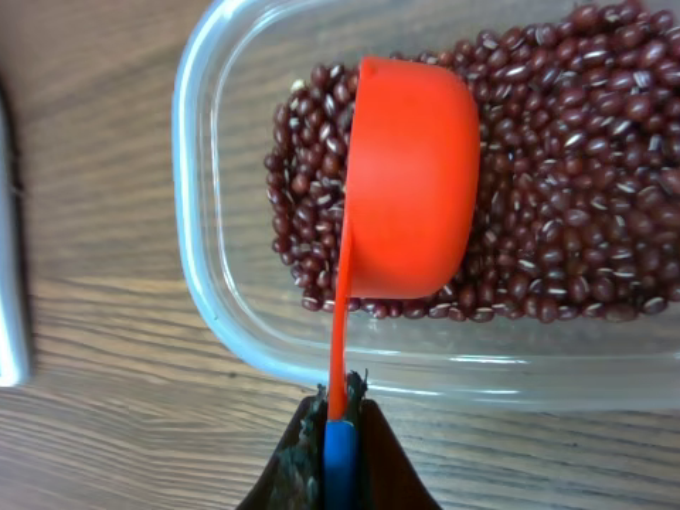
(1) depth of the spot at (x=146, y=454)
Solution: 25.0 centimeters
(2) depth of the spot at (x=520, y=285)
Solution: 14.0 centimeters
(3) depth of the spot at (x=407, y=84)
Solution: 10.3 centimeters
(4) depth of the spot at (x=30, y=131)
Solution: 27.2 centimeters
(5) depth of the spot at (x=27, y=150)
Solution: 27.4 centimeters
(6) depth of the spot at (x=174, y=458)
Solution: 24.2 centimeters
